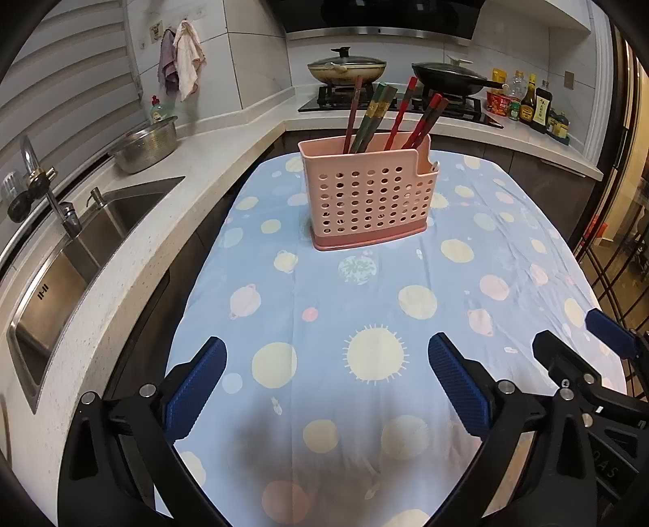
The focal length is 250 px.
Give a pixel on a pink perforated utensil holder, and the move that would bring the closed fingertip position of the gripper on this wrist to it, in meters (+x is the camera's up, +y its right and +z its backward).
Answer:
(369, 194), offset (0.120, 0.055, -0.171)

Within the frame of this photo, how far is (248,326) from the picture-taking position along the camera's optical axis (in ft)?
0.92

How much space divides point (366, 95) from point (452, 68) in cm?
38.2

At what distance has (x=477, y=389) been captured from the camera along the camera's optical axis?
2.49 inches

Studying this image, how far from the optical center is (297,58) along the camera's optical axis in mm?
962

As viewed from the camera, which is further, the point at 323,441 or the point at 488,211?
the point at 488,211

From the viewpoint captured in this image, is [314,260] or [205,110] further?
[205,110]

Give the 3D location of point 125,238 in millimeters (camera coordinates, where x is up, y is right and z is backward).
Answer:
(43, -356, -337)

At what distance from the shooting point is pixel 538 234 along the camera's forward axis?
352 millimetres

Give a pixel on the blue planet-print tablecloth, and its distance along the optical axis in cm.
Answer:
[365,308], 28.8 cm

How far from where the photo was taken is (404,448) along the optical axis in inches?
6.93

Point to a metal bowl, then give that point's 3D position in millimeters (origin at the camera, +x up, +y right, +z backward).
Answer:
[148, 148], at (352, -543, -565)

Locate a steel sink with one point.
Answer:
(61, 259)

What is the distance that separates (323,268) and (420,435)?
23.6cm

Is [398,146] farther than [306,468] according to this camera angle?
Yes

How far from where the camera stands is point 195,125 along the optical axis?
2.419ft

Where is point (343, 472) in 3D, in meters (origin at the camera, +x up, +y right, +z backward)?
(-0.189, 0.017, -0.166)

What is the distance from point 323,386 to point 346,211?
212 mm

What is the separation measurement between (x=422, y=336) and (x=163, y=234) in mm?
386

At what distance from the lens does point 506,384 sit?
6.0 centimetres

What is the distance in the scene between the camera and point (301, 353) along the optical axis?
0.26m
